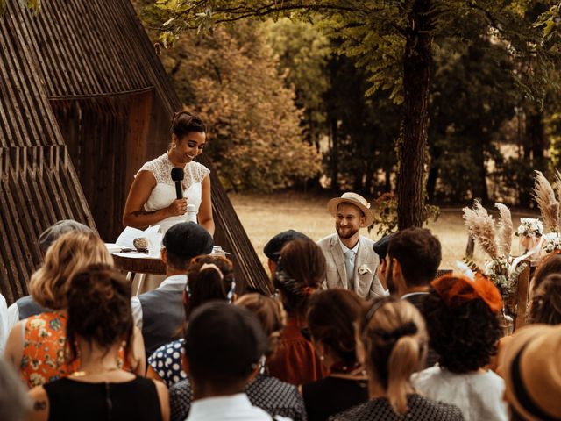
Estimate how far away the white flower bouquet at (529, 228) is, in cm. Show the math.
Edge pixels: (515, 232), (543, 232)
Physical span ≈ 30.9 cm
Span in pixels = 543 - 515 = 28 px
Focal length ≈ 900 px
Depth = focal length · physical span / span in pixels = 900 · 30.9 / 28 = 993.2 cm
